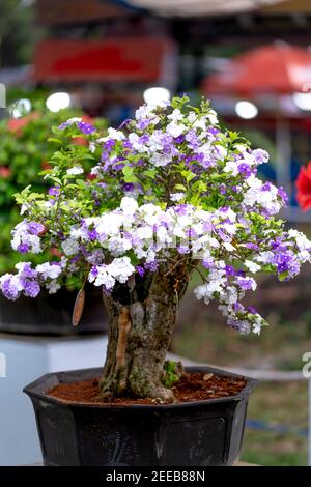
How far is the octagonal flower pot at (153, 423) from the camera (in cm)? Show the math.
Opposite edges: (23, 391), (251, 391)
Actual span ≈ 32.4 cm
Span in the image = 251 − 23 = 228 px
Focal length ≈ 1290 px
Depth = focal length × actual span ÷ span in the image = 1290 × 32.4 ÷ 228 = 183.3 cm
